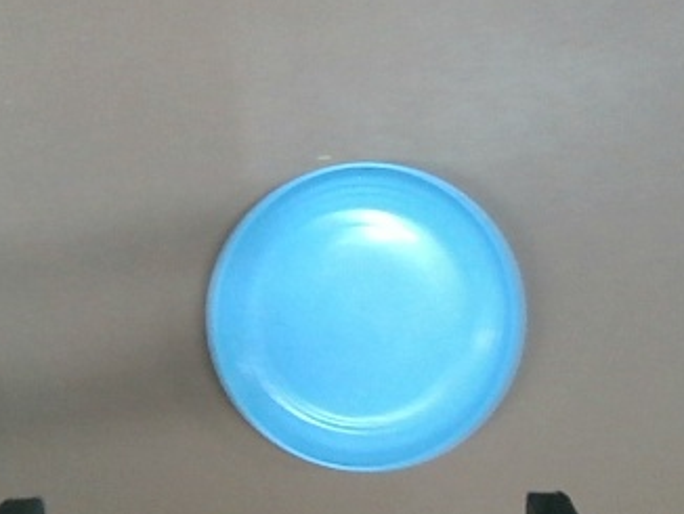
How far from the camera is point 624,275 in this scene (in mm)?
540

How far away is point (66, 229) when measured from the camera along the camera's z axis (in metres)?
0.532

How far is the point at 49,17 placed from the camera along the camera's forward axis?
517 millimetres

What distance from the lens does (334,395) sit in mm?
536

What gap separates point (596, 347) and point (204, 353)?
26.1 cm

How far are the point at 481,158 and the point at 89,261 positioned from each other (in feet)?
0.874

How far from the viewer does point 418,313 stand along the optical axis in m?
0.534

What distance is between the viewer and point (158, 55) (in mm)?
521

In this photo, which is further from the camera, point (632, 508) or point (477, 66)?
point (632, 508)

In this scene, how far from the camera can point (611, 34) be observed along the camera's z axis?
0.522 metres

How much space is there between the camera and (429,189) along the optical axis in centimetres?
52.2

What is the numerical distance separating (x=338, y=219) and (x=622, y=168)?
0.189 metres

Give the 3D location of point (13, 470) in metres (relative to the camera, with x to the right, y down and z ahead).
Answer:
(-0.220, 0.143, 0.550)

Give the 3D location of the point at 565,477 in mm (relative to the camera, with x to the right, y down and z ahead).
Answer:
(150, 148, 554)

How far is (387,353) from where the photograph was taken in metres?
0.536

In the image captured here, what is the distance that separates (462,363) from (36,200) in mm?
299

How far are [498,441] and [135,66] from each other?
1.133 ft

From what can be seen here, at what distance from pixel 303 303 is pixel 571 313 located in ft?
0.585

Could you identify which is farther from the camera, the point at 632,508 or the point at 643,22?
the point at 632,508

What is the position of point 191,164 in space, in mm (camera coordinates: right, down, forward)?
(-98, -61, 529)
